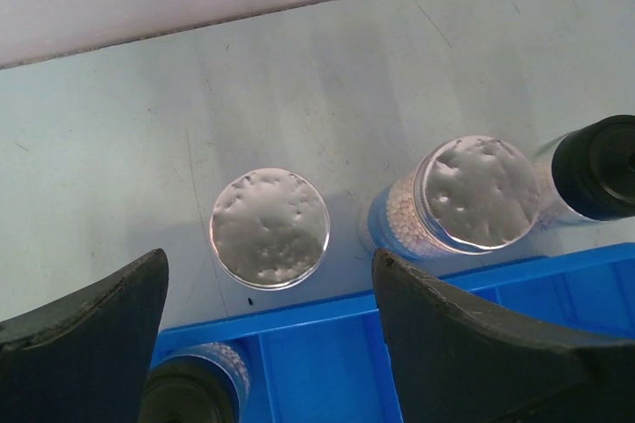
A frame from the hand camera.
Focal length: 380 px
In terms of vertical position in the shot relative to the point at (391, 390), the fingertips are further up.
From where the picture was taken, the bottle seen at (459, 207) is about 0.177 m away.
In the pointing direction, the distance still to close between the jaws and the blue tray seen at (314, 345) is 0.030 m.
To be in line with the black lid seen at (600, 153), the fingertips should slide 0.195 m to the right.
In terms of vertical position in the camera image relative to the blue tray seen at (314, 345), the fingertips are further up.
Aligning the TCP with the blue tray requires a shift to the right.
